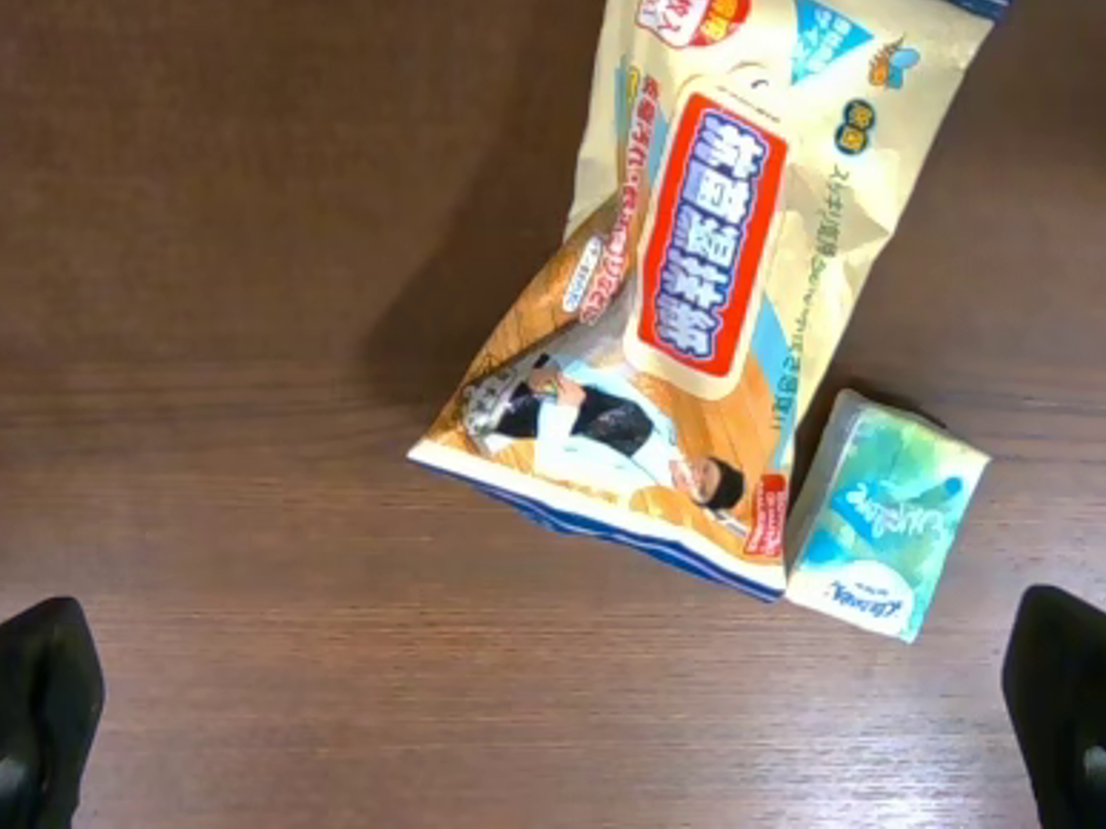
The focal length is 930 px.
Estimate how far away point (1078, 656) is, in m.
0.083
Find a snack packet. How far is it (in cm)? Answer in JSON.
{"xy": [795, 32], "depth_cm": 30.0}
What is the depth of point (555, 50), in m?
0.323
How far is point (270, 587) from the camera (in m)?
0.333
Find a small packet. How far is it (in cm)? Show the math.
Location: (890, 484)
Edge pixels: (837, 617), (917, 418)
Apparent size = √((917 - 837)² + (617 - 418)²) = 214 px
True size ≈ 7.4 cm
Distance from the camera = focal length · true size / apparent size = 930 · 7.4 / 214 = 32.2 cm
